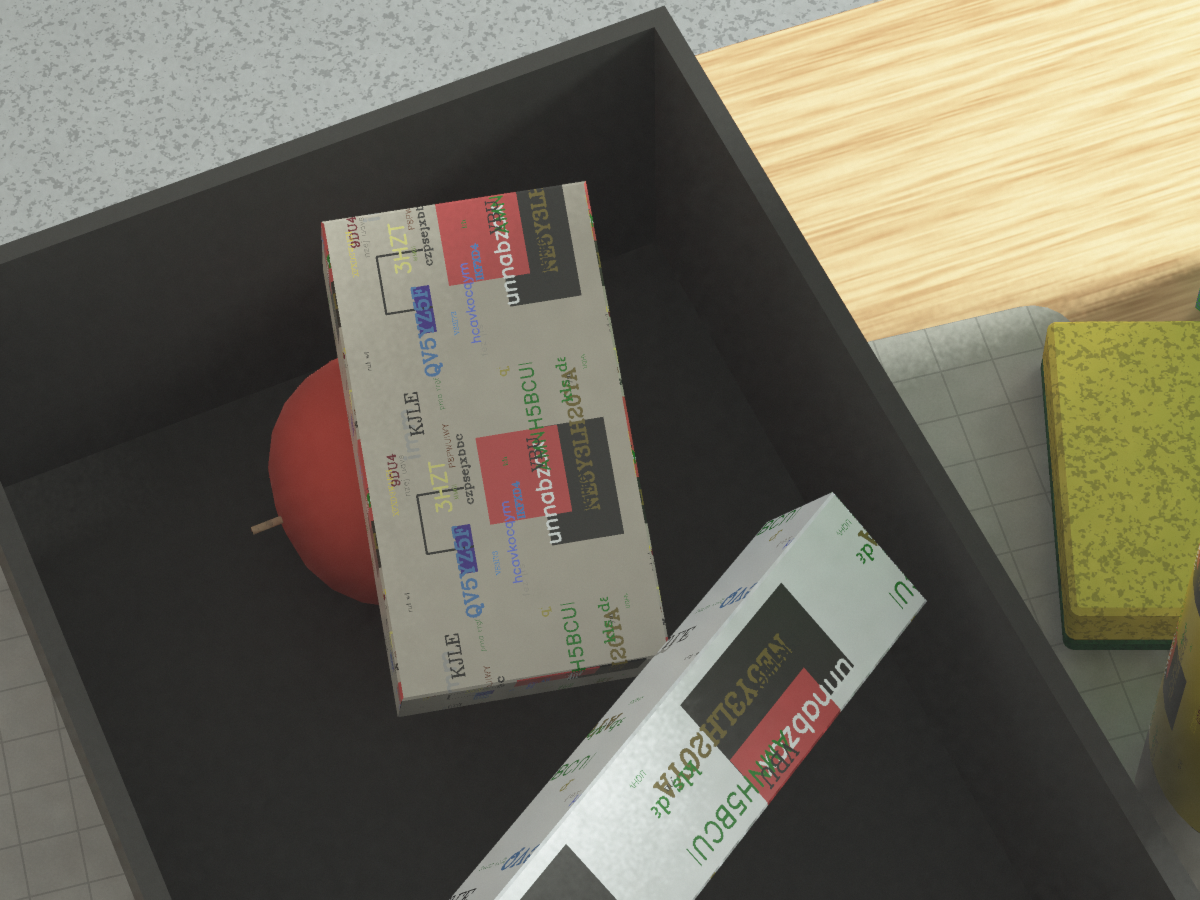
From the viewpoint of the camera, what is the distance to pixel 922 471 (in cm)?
92.1

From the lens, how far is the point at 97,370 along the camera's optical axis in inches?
40.66

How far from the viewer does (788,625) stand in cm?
88.2

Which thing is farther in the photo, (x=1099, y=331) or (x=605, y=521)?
(x=1099, y=331)

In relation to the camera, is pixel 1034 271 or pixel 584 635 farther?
pixel 1034 271

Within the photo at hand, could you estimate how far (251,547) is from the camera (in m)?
1.048

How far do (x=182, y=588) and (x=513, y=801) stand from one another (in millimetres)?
136

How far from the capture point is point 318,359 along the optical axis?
1.081m

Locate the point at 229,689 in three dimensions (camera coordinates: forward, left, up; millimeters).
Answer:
(1020, 120, -78)

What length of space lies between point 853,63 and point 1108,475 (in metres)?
0.213

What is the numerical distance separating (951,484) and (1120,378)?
0.503ft

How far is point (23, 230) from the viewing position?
2050mm

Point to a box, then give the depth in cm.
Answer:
(492, 448), 90.7 cm

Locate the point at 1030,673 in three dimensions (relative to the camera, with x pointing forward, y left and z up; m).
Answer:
(0.894, -0.122, -0.063)

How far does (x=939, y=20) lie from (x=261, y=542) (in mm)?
329

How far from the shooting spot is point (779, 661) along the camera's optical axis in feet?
2.878

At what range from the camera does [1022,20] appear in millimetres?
1170

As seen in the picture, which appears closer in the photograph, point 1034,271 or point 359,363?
point 359,363
